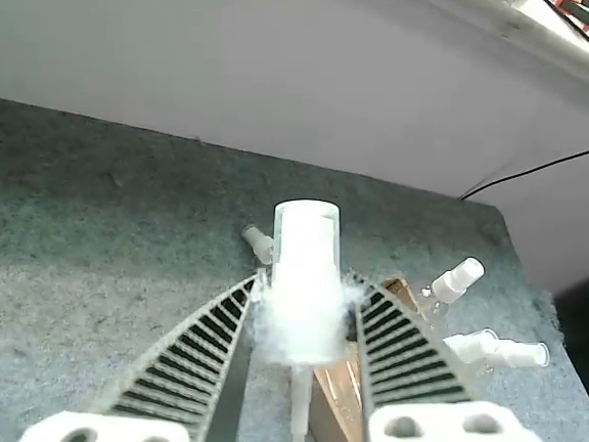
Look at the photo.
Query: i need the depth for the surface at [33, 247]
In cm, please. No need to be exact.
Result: About 35 centimetres
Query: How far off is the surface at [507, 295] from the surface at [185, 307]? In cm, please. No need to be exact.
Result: About 47 centimetres
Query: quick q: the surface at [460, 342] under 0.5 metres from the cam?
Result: Yes
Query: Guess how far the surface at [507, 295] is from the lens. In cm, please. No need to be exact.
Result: About 65 centimetres
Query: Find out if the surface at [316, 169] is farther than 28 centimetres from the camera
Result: Yes
